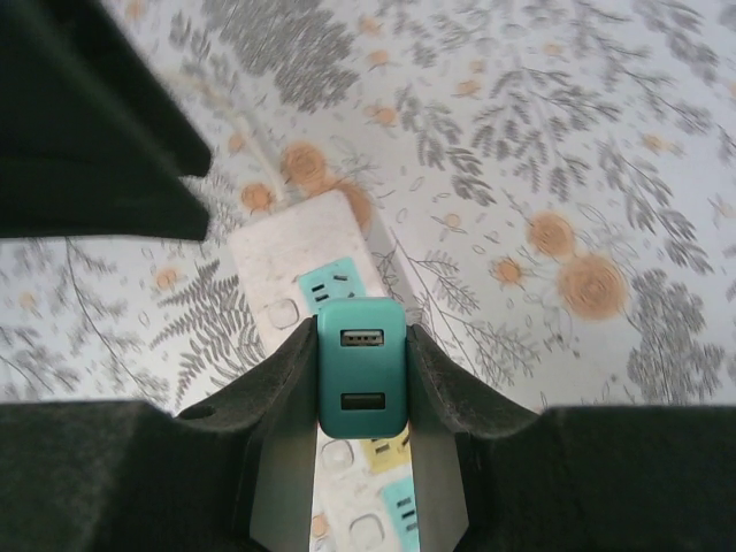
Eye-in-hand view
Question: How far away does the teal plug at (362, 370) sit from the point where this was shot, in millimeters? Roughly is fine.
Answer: ~128mm

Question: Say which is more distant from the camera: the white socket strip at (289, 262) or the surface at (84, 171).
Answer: the white socket strip at (289, 262)

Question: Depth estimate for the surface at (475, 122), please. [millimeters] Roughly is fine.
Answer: ~315mm

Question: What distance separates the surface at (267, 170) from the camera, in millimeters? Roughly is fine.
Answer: ~315mm

